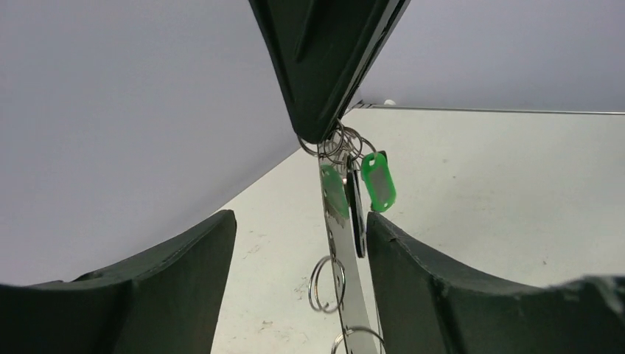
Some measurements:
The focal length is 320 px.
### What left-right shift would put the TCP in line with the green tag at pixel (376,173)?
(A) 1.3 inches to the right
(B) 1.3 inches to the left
(A)

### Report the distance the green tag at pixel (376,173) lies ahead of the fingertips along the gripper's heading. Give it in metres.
0.006 metres.

